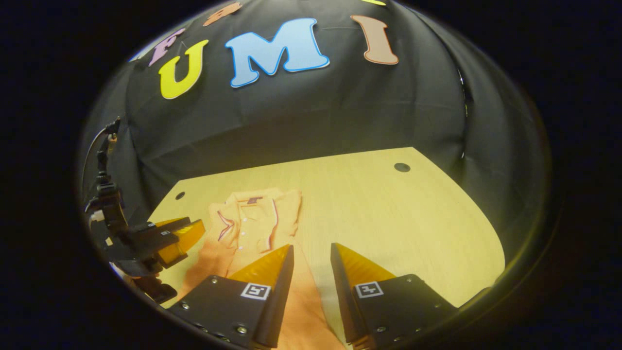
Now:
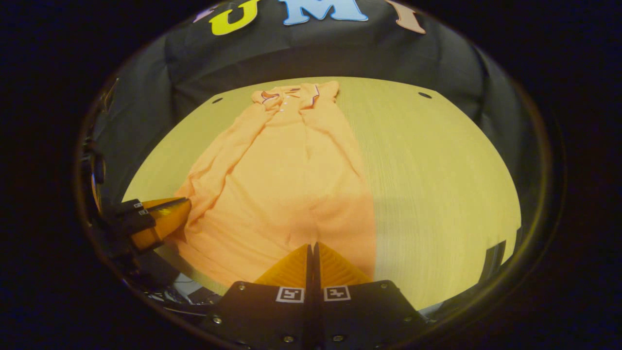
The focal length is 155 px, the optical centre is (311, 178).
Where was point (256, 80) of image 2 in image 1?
[217, 168]
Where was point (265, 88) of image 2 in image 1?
[225, 189]
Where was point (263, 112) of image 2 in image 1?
[223, 250]
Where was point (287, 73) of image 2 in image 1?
[246, 159]
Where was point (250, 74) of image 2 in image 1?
[209, 160]
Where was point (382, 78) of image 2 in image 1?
[353, 151]
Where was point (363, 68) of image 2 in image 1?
[329, 143]
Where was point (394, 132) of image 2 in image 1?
hidden
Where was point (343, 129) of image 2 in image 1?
[309, 294]
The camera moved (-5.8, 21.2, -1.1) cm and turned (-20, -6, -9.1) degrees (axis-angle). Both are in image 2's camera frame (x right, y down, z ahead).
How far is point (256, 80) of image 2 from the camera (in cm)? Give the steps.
Same point in image 1: (217, 168)
Lens distortion: too large to triangulate
Estimated depth ≈ 55.3 cm
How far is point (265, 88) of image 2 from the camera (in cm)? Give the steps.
Same point in image 1: (225, 189)
Lens distortion: too large to triangulate
Estimated depth ≈ 48.8 cm
